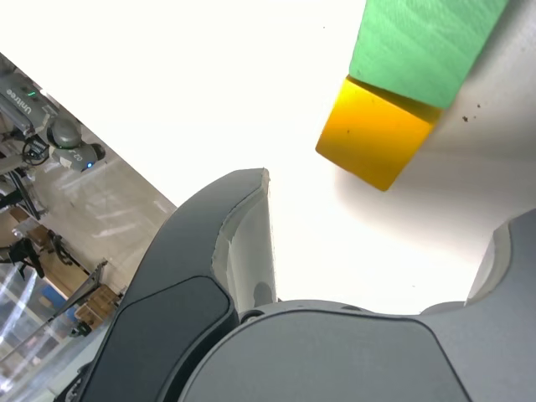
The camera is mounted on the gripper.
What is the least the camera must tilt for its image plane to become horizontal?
52°
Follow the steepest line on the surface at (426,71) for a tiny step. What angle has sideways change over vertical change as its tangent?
89°
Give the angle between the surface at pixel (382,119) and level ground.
1°
